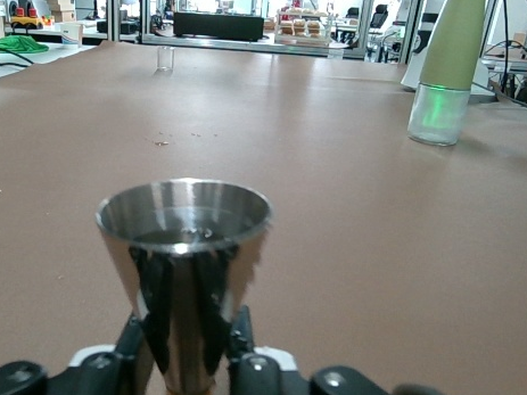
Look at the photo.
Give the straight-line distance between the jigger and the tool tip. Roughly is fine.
66 millimeters
